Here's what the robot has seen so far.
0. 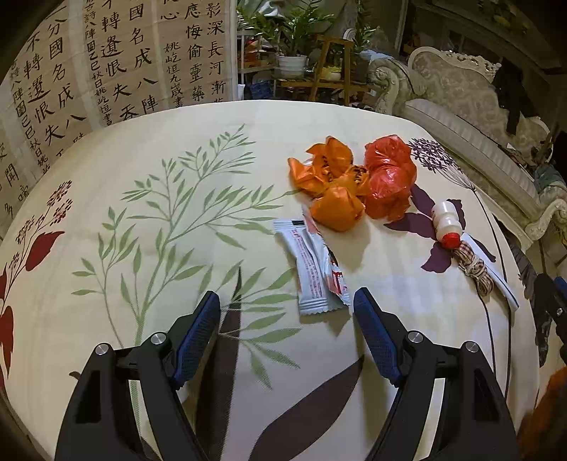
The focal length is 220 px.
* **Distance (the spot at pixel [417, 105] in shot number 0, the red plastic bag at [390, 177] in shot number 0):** 147.9 cm
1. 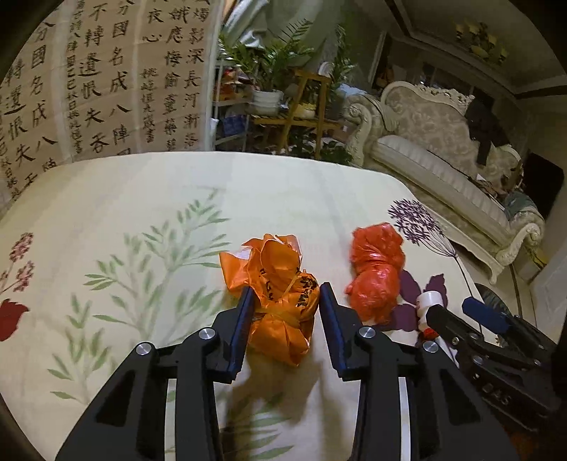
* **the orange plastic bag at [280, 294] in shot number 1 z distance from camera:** 11.2 cm
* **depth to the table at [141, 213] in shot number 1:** 19.4 cm
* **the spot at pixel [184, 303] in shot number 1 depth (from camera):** 14.0 cm
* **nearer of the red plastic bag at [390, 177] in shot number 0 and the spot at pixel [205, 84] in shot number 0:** the red plastic bag at [390, 177] in shot number 0
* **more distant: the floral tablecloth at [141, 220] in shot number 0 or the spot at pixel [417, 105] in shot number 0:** the spot at pixel [417, 105] in shot number 0
